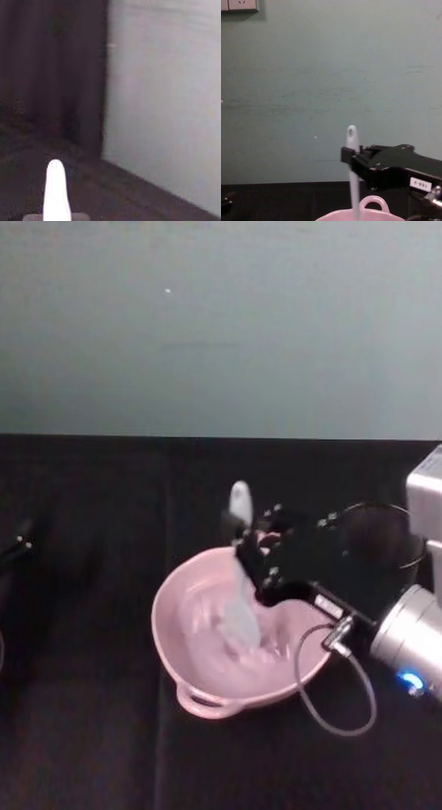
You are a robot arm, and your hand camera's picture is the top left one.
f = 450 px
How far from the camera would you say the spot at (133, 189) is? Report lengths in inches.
The depth is 22.3 in.
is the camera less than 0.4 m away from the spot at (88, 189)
no
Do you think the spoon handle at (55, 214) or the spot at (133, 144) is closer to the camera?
the spoon handle at (55, 214)
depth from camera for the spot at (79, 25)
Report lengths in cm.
Approximately 90.9 cm.
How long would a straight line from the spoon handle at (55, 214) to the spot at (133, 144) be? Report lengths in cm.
My estimate is 85.2 cm.
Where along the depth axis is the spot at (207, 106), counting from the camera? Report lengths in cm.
The spot at (207, 106) sits about 86.0 cm away.
